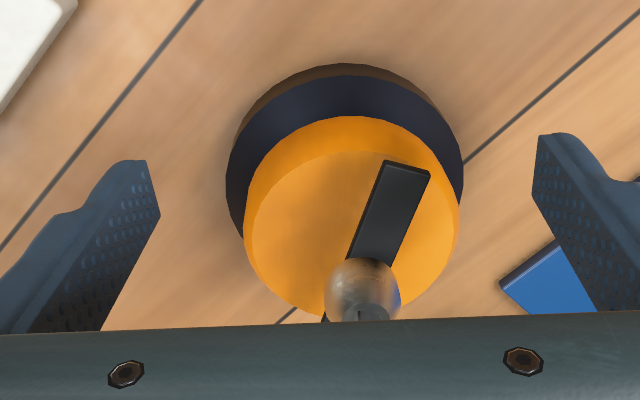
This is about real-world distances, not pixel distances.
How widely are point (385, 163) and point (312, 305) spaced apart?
0.087 m

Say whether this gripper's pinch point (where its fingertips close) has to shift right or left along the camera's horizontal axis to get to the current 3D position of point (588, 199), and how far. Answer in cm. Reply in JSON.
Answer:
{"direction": "right", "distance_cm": 5.4}

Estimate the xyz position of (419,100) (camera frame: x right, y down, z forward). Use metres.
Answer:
(0.042, -0.042, 0.236)

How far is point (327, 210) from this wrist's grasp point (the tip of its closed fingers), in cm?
5.1

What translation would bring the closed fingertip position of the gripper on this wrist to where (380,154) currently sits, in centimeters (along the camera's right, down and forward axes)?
(1.6, -1.0, 3.9)

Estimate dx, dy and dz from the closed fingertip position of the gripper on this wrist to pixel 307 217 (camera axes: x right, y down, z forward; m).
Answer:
(-0.010, 0.013, 0.051)

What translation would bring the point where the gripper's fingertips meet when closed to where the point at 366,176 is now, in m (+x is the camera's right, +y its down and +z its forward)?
(0.012, -0.002, 0.043)

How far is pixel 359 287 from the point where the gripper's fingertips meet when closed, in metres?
0.039

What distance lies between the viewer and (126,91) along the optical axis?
0.818 feet

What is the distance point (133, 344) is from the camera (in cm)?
7.7

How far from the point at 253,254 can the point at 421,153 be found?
0.251 feet

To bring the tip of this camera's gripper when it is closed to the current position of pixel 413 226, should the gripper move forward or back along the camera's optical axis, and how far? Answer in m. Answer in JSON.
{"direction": "forward", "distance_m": 0.055}

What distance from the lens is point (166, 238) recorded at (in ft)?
0.946

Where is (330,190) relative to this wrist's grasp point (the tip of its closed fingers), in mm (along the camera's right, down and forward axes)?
(-2, 3, 46)

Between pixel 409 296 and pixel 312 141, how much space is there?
8.0cm

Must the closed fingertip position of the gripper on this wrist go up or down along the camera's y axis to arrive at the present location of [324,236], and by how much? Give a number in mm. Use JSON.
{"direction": "down", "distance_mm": 21}

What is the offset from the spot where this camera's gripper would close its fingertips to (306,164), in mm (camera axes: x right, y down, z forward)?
(-11, -6, 40)

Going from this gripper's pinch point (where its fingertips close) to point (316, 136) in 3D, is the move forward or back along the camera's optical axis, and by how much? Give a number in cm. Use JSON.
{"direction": "forward", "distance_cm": 4.5}

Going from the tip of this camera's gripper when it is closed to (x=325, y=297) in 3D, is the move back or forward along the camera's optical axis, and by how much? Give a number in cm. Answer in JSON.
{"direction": "forward", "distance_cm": 2.4}

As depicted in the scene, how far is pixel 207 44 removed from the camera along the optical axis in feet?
0.788
